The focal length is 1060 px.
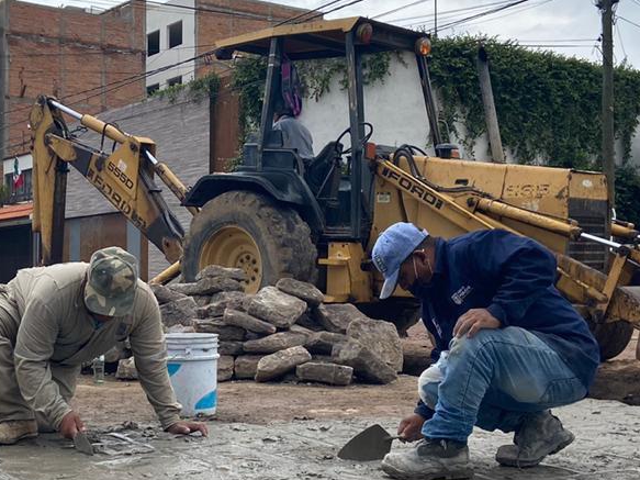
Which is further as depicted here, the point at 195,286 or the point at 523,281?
the point at 195,286

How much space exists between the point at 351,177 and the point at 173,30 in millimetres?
37432

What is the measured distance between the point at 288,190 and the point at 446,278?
5.09 m

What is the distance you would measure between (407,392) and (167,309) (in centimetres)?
210

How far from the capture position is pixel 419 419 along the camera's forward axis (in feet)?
15.8

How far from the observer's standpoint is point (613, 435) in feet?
19.7

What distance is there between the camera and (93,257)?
4957 mm

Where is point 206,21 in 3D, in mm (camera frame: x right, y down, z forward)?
(-4567, -8765, 42684)

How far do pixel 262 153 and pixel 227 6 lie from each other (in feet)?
115

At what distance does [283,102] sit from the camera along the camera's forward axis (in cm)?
978

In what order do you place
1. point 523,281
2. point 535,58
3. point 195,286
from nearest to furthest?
point 523,281 < point 195,286 < point 535,58

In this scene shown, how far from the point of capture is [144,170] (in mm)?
11330

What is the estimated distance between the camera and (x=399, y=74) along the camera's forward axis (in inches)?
442

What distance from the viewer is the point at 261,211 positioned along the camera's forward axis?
9376mm

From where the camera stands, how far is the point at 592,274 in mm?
8312

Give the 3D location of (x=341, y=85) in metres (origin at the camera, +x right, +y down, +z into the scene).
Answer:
(0.23, -1.70, 11.84)

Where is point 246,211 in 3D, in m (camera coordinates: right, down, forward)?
(-0.66, -0.25, 9.46)

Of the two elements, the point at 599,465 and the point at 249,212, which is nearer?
the point at 599,465

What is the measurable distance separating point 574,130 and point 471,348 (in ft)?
62.3

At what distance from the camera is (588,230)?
9.29m

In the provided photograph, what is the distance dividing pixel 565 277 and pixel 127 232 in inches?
600

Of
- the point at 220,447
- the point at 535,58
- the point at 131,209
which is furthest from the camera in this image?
the point at 535,58

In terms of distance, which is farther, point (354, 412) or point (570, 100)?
point (570, 100)
